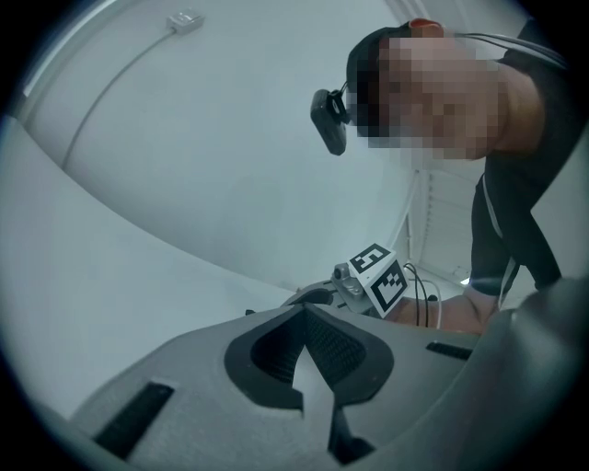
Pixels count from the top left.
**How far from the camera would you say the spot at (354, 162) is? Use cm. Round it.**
The depth is 64 cm.

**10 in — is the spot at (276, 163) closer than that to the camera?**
nope

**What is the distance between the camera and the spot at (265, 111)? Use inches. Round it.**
It's about 14 in away.

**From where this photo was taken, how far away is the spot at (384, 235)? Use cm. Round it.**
Estimated at 122 cm.

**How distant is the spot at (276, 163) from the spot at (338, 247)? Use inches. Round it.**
I'd say 23 in.

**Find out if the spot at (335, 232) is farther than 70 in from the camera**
nope

